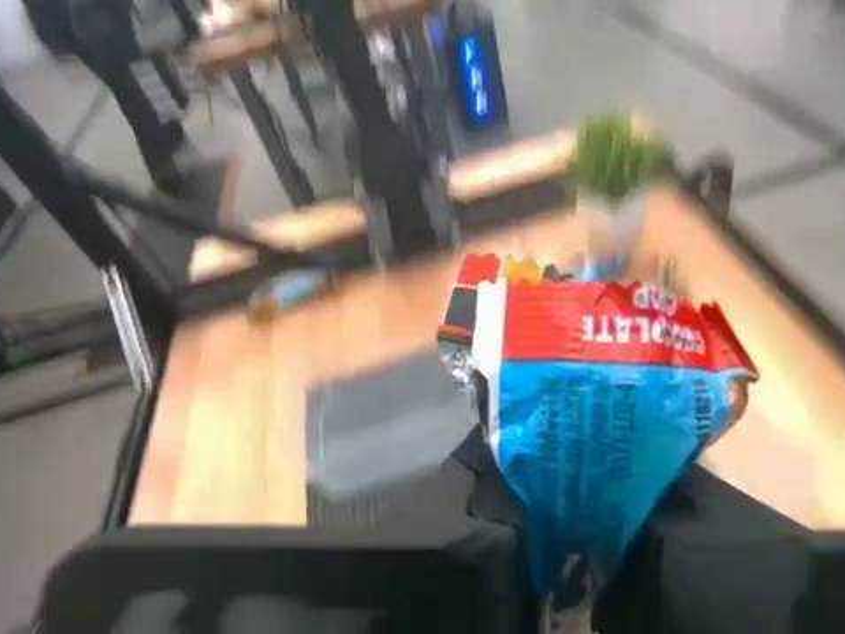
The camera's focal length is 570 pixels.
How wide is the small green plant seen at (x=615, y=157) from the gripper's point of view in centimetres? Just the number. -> 9.1
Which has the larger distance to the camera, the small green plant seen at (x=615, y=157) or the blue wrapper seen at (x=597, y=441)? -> small green plant
